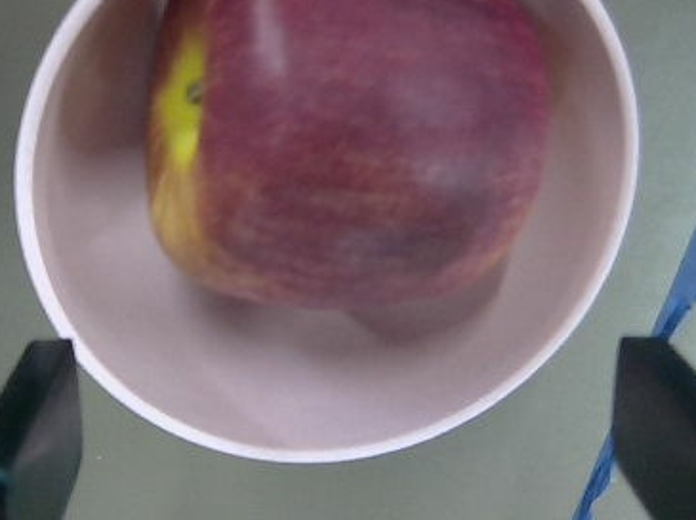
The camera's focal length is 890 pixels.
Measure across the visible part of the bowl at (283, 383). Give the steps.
Actual span ≈ 12.9 cm
Opposite edges: (16, 163), (635, 163)
Span in the image = 635 − 16 = 619 px
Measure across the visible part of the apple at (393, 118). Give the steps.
Actual span ≈ 7.4 cm
Opposite edges: (150, 101), (546, 129)
Span in the image = √((546 − 150)² + (129 − 101)²) = 397 px
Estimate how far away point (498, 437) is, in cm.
25.9
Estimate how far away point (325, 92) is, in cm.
14.8
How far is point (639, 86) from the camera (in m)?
0.230
